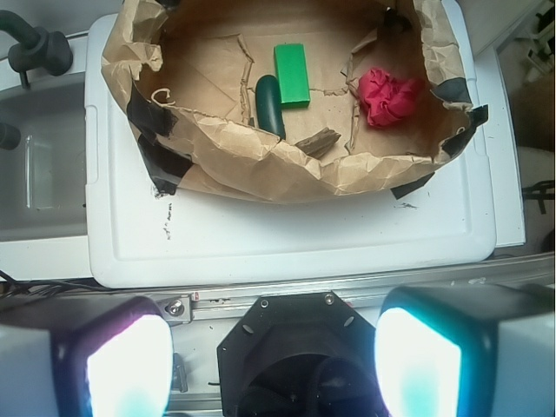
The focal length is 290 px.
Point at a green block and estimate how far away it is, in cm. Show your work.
Pixel: (290, 62)
Endpoints: (288, 44), (295, 106)
Span in pixels = sqrt((295 - 288)^2 + (106 - 44)^2) = 62 px
True span ≈ 6.3 cm
Distance from the camera = focal length * true span / span in pixels = 290 * 6.3 / 62 = 29.5 cm
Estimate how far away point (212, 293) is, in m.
0.28
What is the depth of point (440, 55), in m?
0.19
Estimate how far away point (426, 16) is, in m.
0.19
